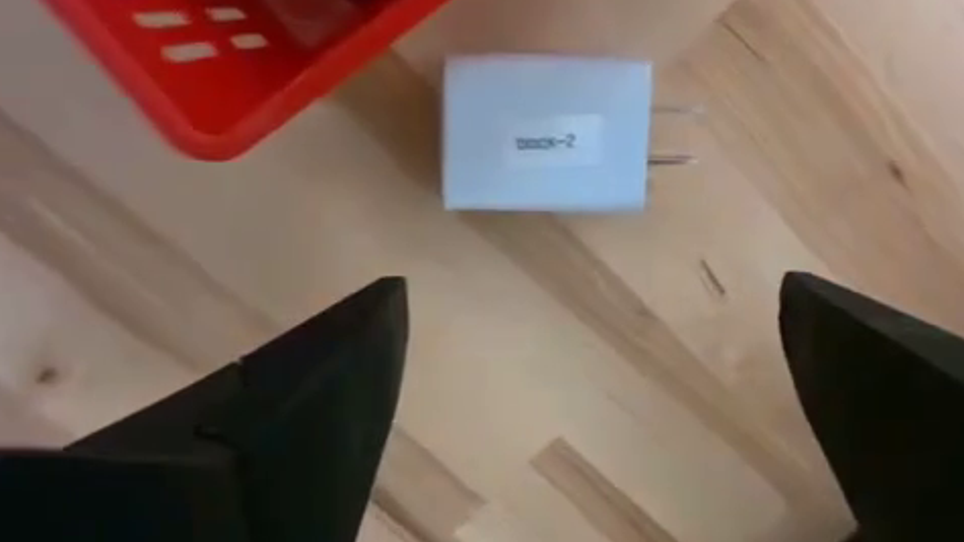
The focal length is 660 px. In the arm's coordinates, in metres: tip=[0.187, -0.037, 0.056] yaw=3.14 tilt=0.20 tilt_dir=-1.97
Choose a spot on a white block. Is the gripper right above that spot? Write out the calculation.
White block: pixel (546, 134)
Going straight down, the gripper lands at: (564, 218)
Gap right in the picture: about -0.007 m
Gap up in the picture: about 0.025 m
Picture right, in the arm's axes = (cos(yaw), sin(yaw)) = (cos(3.14), sin(3.14)) = (-1.000, 0.002)
Picture up, in the arm's axes = (-sin(yaw), cos(yaw)) = (-0.002, -1.000)
Move = gap right * picture right + gap up * picture up = -0.007 * (-1.000, 0.002) + 0.025 * (-0.002, -1.000) = (0.007, -0.025) m
Target = tip + move = (0.187, -0.037) + (0.007, -0.025) = (0.194, -0.062) m
Length of the move = sqrt(0.007^2 + (-0.025)^2) = 0.026 m
Lined up (within 0.02 m)? 0.026 >= 0.02, so no
